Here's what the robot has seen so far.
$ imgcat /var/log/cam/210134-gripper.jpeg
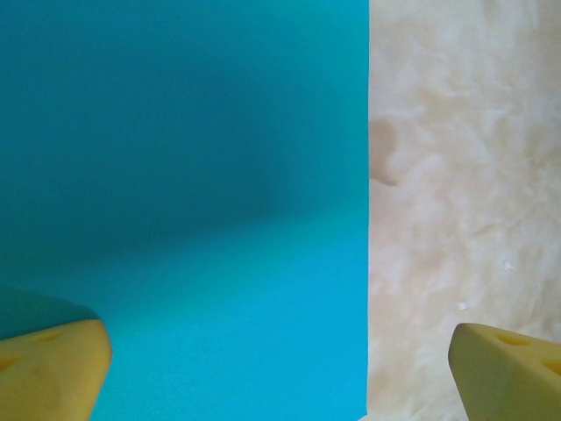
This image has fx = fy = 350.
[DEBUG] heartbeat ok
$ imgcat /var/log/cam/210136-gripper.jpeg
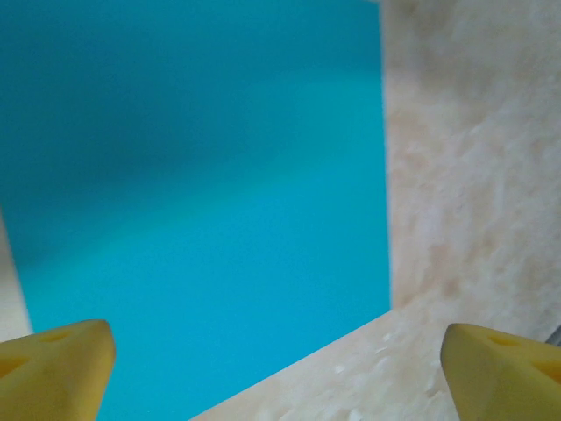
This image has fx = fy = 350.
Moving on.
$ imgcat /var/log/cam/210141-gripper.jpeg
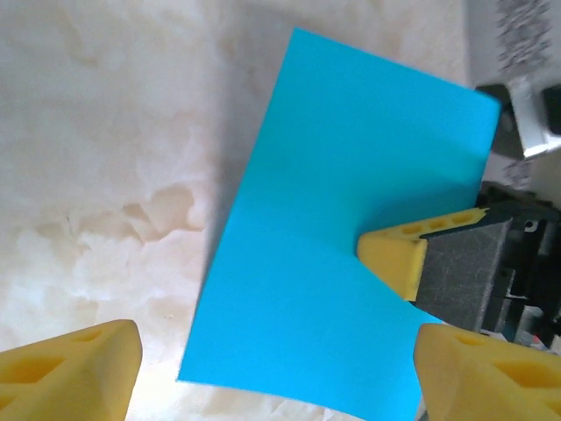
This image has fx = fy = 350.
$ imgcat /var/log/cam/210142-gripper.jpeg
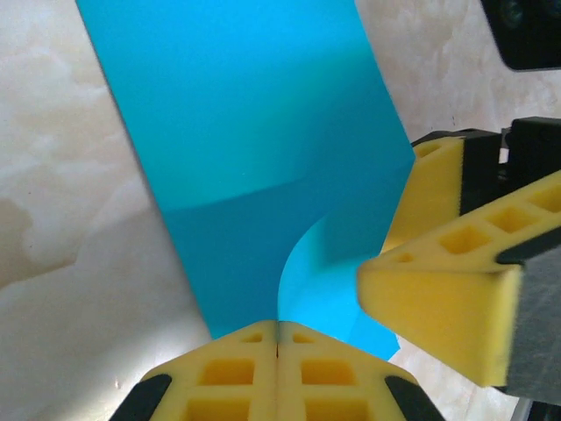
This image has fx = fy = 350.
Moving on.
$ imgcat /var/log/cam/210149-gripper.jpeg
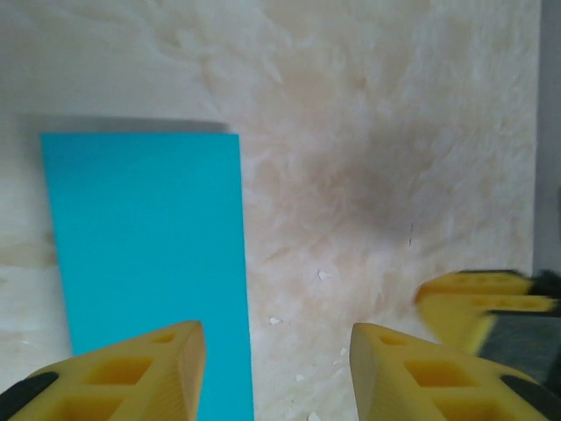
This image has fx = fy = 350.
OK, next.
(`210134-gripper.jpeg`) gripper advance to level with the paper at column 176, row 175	0.022m
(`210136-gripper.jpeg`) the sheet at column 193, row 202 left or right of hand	left
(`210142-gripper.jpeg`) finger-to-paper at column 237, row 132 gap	0.072m
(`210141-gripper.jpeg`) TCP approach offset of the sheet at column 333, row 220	0.095m
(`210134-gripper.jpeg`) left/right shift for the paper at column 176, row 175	left by 0.028m
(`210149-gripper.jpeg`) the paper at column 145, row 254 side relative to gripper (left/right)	left
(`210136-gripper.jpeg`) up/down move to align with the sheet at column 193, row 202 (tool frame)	up by 0.012m
